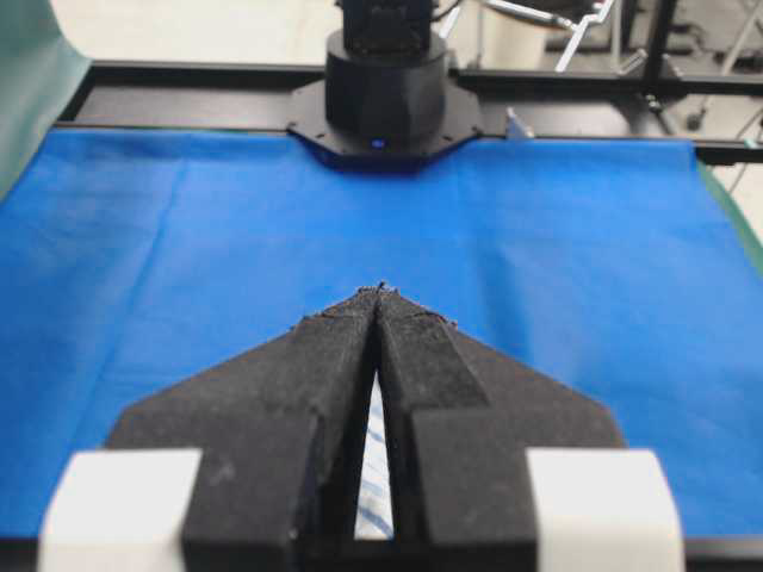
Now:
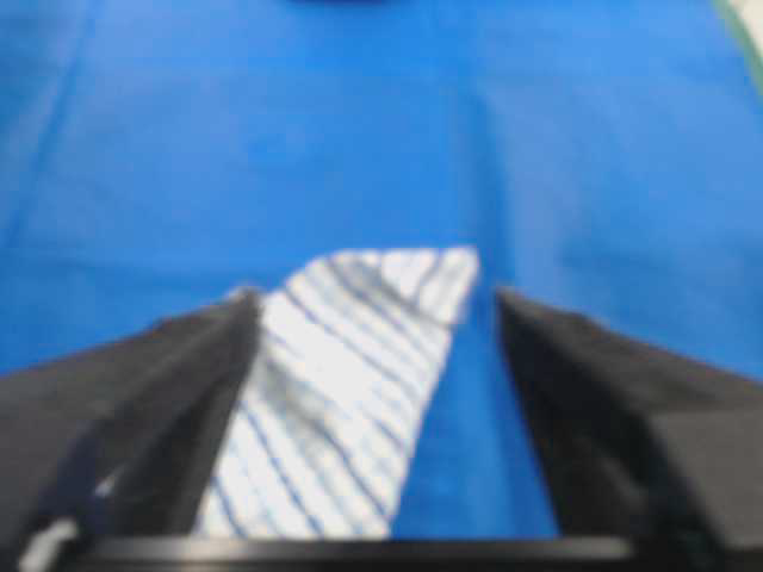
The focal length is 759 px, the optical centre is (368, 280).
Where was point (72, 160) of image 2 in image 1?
[152, 300]
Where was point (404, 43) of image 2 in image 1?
[434, 212]
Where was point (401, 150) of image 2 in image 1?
[431, 295]
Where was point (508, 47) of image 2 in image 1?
[523, 216]
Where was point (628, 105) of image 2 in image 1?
[629, 261]
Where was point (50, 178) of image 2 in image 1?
[134, 313]
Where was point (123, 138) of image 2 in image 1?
[195, 284]
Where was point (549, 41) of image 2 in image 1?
[558, 211]
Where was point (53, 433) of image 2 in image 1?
on the gripper
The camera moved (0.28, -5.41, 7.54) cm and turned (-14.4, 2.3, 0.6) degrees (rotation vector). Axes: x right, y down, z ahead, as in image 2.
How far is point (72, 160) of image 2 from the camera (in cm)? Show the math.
Same point in image 1: (152, 300)
Lens distortion: small
With the camera's turn undone = (152, 300) rotated by (14.4, -2.3, -0.6) degrees = (112, 108)
Parallax in y = 108 - 160 = -52 px
Pixels from centre = 108 - 280 = -172 px
Depth = (focal length × move down - pixels from centre × move ahead) / parallax = (759 × (-5.41) - (-172) × 7.54) / (-52) = (-4106.19 - (-1296.88)) / (-52) = -2809.31 / (-52) = 54.0 cm
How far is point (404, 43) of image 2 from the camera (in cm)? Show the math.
Same point in image 1: (434, 212)
Lens distortion: small
With the camera's turn undone = (434, 212) rotated by (14.4, -2.3, -0.6) degrees = (404, 11)
Parallax in y = 11 - 43 = -32 px
Pixels from centre = 11 - 280 = -269 px
Depth = (focal length × move down - pixels from centre × move ahead) / parallax = (759 × (-5.41) - (-269) × 7.54) / (-32) = (-4106.19 - (-2028.26)) / (-32) = -2077.93 / (-32) = 64.9 cm
